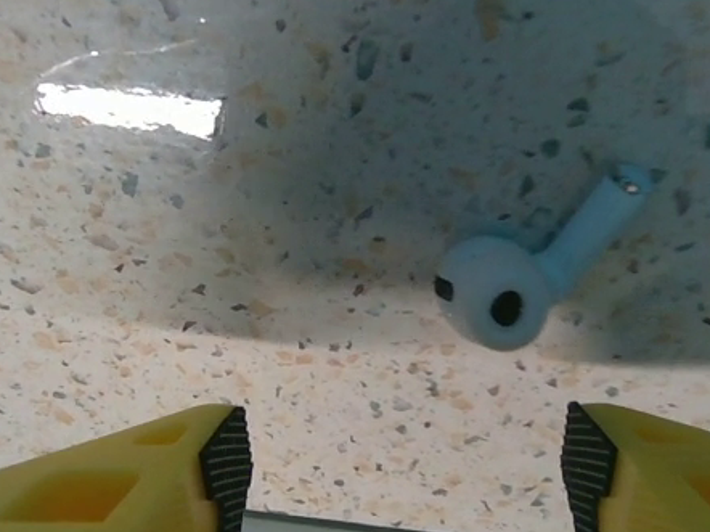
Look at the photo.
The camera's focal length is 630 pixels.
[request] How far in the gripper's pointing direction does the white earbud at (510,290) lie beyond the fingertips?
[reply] 0.006 meters from the fingertips.
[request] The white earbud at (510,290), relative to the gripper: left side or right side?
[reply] Right, as far as I can tell.
